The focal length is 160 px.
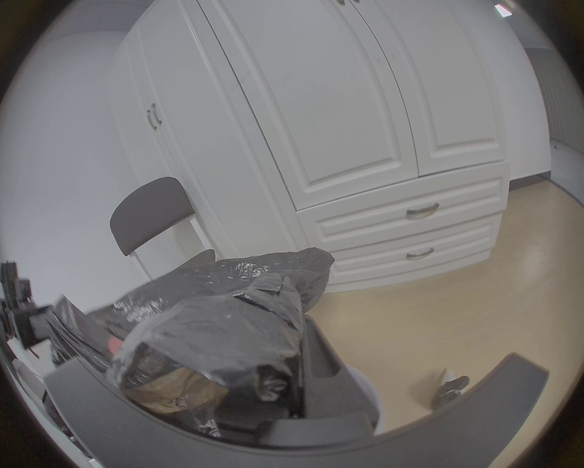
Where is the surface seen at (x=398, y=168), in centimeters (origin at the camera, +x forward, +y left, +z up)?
(37.3, -30.4, 18.7)

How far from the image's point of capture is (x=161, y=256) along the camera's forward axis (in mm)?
738

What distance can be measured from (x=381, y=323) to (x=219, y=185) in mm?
798

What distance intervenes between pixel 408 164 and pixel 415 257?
1.132 feet

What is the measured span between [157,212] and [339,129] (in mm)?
706

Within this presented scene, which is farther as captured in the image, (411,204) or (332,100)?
(411,204)

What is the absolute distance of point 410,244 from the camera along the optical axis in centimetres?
47.8

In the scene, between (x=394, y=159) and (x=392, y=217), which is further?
(x=392, y=217)

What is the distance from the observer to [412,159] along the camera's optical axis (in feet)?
1.142

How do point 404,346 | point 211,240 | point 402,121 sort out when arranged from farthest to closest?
1. point 211,240
2. point 404,346
3. point 402,121

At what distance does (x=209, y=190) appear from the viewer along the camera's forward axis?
562 mm

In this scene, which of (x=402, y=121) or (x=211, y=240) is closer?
(x=402, y=121)

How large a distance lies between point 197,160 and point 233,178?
171mm

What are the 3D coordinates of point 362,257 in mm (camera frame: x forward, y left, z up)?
(560, -265, -86)

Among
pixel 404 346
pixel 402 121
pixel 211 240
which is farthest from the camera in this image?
pixel 211 240

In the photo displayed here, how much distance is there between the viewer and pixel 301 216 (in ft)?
1.722

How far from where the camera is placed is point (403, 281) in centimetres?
58.2

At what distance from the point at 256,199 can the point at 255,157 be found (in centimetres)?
14.0

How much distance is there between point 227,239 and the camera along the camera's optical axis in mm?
681

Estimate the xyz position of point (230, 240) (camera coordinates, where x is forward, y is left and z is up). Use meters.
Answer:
(0.679, 0.275, -0.026)

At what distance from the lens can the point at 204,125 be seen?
0.427 metres

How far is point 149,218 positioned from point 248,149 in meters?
0.479

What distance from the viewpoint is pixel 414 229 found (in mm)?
439
